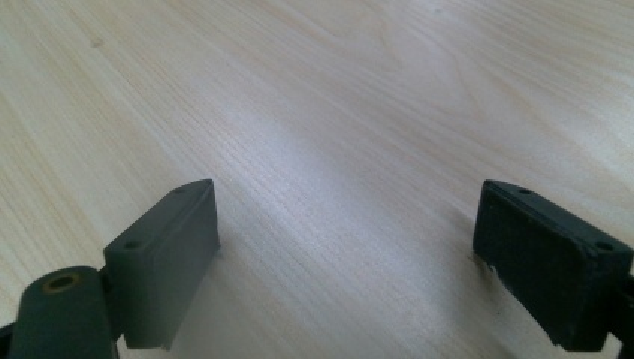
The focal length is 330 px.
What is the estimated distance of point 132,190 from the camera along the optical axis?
11.2 cm

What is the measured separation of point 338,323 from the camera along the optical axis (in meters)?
0.09

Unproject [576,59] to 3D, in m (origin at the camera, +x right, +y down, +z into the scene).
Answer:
(0.115, -0.053, 0.143)

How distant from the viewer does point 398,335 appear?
0.09 metres

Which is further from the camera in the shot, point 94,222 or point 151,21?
point 151,21

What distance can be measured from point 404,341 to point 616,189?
9.3 cm

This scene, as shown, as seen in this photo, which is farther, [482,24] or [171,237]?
[482,24]

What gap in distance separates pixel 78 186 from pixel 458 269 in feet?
0.43

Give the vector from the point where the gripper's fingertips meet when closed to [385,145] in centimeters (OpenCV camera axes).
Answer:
(1.7, -1.9, 0.8)

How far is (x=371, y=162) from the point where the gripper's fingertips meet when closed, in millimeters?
17

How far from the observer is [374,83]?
13.6cm

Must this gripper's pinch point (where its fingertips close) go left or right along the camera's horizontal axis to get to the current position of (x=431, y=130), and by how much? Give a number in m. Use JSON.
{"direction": "right", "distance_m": 0.035}

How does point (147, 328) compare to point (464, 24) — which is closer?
point (147, 328)

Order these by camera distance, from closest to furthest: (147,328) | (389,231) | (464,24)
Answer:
(147,328) < (389,231) < (464,24)

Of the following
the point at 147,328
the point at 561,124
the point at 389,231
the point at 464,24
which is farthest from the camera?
the point at 464,24

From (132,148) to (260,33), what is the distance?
3.04 inches

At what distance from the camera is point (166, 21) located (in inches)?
6.13

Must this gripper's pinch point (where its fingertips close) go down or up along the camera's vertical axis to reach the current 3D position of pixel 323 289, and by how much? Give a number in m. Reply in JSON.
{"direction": "down", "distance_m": 0.026}

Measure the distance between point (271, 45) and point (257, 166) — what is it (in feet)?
0.21

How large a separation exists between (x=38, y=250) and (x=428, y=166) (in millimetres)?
132

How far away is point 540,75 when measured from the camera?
13.8cm

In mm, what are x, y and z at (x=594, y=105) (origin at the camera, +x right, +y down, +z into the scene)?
(112, -30, 130)

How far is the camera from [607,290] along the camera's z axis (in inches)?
2.24

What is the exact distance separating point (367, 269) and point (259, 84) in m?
0.09

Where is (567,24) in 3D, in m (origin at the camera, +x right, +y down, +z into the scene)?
(0.120, -0.074, 0.154)

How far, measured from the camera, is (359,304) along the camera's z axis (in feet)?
0.31

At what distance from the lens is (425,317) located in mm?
93
